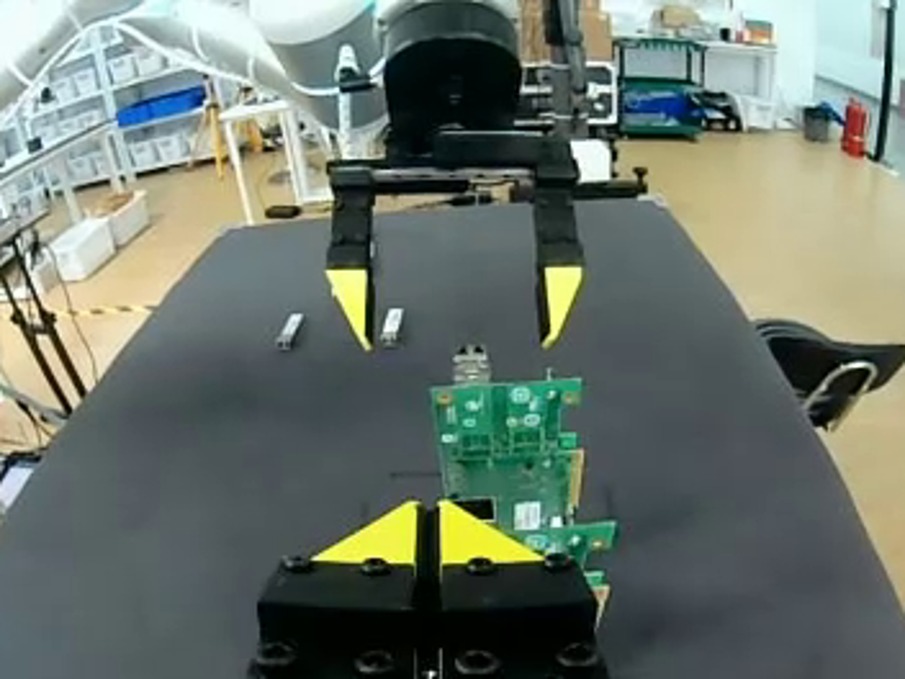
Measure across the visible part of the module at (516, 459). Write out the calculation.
Real size: about 6.5 cm
Endpoints: (443, 477), (576, 445)
Size in pixels = sqrt((576 - 443)^2 + (477 - 445)^2) = 137 px
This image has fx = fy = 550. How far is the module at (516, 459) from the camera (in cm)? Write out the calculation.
Distance = focal length * real size / size in pixels = 550 * 6.5 / 137 = 26.1 cm
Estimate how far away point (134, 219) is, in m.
3.090
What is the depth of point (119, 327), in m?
2.137
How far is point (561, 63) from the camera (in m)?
2.156
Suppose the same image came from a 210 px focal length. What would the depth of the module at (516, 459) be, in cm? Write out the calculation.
Distance = focal length * real size / size in pixels = 210 * 6.5 / 137 = 10.0 cm
